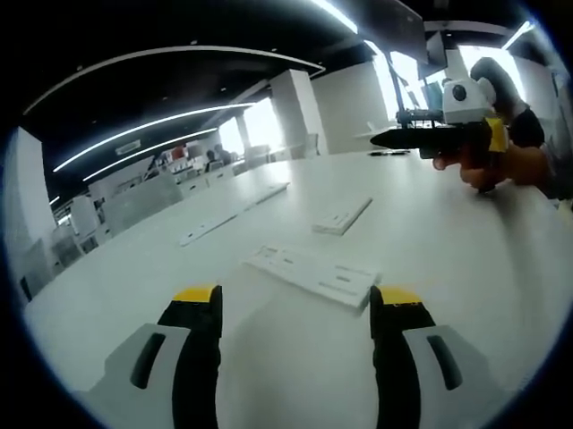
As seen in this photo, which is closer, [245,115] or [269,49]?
[269,49]

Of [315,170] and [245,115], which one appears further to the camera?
[245,115]

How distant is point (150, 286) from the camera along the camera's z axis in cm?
21.3

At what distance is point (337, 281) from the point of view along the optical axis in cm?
15.7

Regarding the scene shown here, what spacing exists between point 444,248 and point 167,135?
6.390 m

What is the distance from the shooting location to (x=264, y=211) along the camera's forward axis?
383 mm

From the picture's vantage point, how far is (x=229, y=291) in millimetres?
180

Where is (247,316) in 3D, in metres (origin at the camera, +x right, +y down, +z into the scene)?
(-0.042, 0.093, 0.143)

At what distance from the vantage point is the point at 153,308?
16.6cm

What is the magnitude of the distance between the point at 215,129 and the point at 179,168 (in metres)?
1.921

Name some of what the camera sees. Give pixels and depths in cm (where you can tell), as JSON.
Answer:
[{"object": "white table", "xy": [465, 260]}, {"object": "socket holder", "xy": [314, 275], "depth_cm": 17.2}]

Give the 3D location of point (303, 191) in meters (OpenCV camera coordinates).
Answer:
(0.018, -0.044, 0.439)

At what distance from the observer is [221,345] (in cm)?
11.7

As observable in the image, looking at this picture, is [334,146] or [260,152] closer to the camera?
[260,152]

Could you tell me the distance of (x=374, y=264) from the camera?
0.527 ft

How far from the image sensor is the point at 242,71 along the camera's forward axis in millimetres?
3262

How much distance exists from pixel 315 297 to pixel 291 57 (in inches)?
181.01

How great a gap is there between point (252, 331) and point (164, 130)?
19.940 feet
